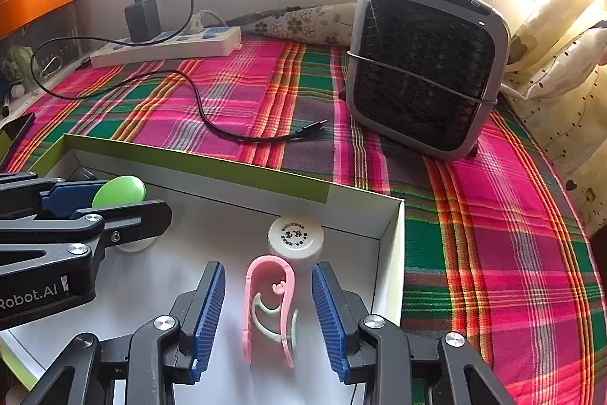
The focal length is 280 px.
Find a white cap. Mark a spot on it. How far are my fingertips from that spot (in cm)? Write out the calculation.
Where the fingertips would meet: pixel (268, 276), depth ≈ 12.9 cm
White cap: pixel (295, 238), depth ≈ 12.9 cm
Ahead = object depth - fingertip depth = 12.9 - 12.9 = 0.0 cm
Right of the fingertips ≈ 1.3 cm
Down from the fingertips ≈ -1.8 cm
Total distance = sqrt(ahead^2 + right^2 + down^2) = sqrt(0.0^2 + 1.3^2 + (-1.8)^2) = 2.2 cm
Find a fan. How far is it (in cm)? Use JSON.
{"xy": [426, 73], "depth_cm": 15.2}
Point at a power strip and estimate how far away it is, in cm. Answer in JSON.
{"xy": [169, 48], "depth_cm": 33.6}
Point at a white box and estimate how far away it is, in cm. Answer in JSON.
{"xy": [394, 258], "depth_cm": 11.0}
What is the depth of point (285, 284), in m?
0.116
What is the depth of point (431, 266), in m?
0.137
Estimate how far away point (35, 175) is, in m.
0.128
